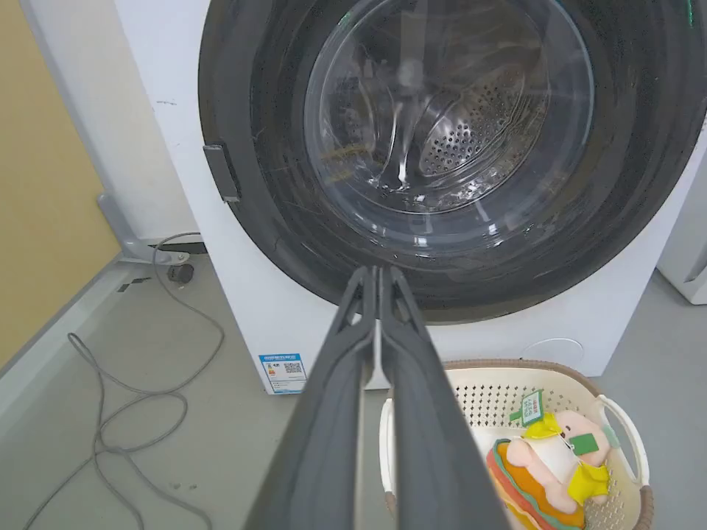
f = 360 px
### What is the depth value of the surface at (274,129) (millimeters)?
Looks like 374 millimeters.

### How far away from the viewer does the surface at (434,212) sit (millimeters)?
Somewhere near 474 millimeters.

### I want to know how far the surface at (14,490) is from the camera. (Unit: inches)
Estimated at 24.9 inches.

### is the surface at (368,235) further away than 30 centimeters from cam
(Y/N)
Y

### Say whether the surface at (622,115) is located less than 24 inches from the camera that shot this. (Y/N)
Y

